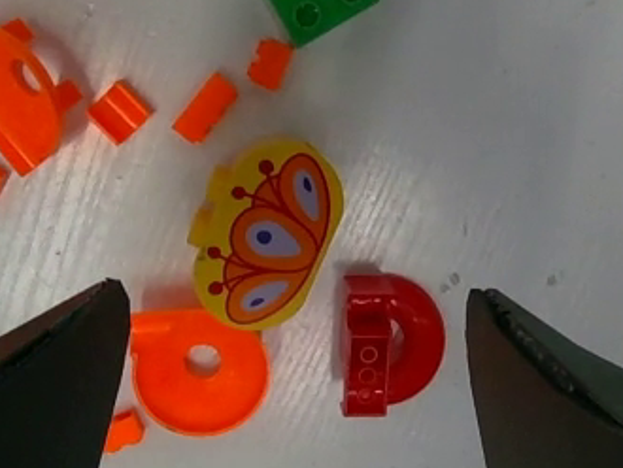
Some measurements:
> so is the butterfly within 39 mm of the fingertips in a straight line or what? (yes/no)
No
> Does the straight-line distance between the gripper's fingertips and the red arch exceed 200 mm? (yes/no)
No
